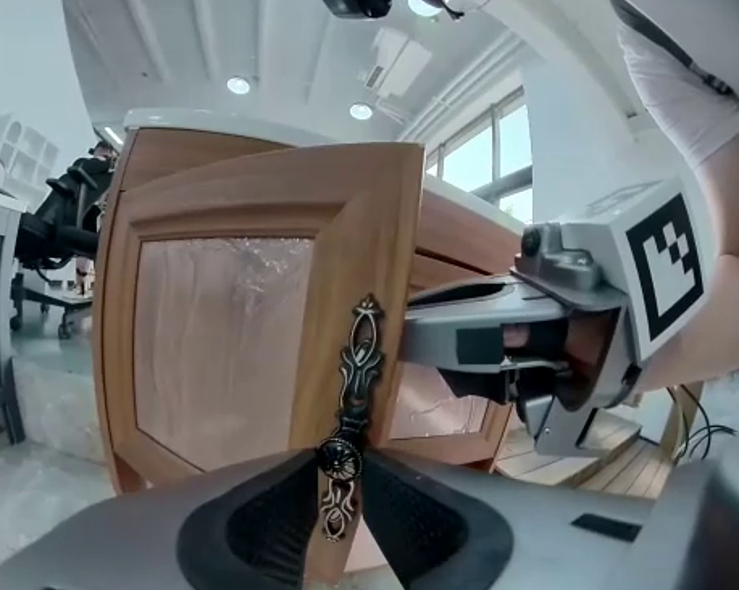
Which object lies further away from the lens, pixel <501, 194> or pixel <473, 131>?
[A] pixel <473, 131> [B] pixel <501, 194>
A
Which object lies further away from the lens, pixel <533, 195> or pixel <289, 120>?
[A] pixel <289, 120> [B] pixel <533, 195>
A
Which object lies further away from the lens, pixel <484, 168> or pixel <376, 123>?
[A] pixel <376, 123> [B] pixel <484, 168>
A
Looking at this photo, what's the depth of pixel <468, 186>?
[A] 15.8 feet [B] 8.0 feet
A
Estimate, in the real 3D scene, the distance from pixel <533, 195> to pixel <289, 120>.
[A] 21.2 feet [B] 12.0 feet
A
